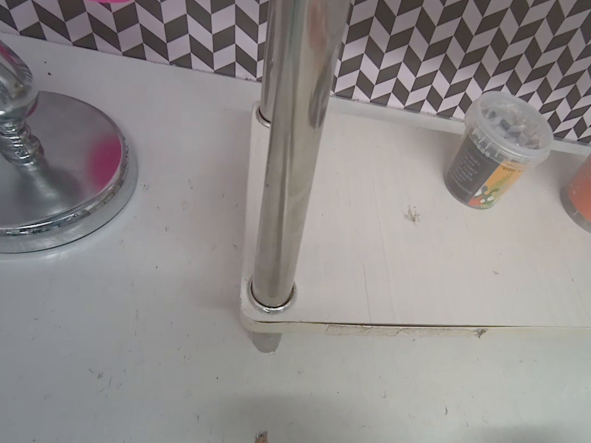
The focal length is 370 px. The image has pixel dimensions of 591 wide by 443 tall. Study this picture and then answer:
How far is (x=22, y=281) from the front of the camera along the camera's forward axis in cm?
28.8

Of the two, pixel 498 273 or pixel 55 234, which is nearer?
pixel 498 273

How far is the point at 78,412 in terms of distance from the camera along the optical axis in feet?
0.788

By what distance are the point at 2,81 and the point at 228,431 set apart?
0.259 metres

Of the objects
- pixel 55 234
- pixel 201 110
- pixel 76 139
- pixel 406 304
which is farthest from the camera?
pixel 201 110

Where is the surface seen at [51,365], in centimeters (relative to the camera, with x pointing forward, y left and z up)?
(25.6, 16.1, -9.2)

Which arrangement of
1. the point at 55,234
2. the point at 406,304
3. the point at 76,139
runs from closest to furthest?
the point at 406,304 < the point at 55,234 < the point at 76,139

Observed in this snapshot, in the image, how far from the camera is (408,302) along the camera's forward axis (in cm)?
24.5

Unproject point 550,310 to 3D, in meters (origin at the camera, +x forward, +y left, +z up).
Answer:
(0.259, -0.199, -0.064)

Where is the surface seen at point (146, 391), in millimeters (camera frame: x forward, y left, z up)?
(252, 100, -110)

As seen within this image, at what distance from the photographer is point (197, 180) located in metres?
0.366

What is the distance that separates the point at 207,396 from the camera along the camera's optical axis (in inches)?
9.96

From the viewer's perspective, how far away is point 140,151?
0.375 metres

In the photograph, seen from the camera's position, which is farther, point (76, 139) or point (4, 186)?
point (76, 139)

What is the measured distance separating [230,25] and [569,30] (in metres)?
0.399

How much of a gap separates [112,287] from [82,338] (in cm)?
3.9

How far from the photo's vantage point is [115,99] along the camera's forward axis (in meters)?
0.410

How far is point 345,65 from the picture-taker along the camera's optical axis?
475 mm

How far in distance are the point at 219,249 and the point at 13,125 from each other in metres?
0.162

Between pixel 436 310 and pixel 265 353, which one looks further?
pixel 265 353

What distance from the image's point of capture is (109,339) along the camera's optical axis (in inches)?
10.61

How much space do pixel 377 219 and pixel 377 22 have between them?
0.263 meters

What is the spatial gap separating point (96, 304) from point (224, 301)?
0.091 m
